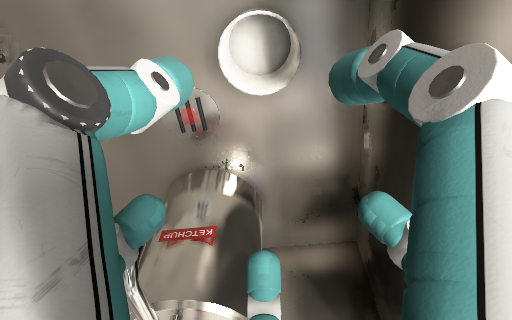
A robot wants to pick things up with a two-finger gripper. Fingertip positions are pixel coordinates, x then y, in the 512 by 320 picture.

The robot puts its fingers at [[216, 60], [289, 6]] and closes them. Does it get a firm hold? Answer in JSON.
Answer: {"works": true}

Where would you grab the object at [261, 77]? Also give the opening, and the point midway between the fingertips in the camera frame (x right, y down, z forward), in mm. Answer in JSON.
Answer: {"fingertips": [[218, 44], [302, 43]], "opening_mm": 90, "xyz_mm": [4, -124, 343]}

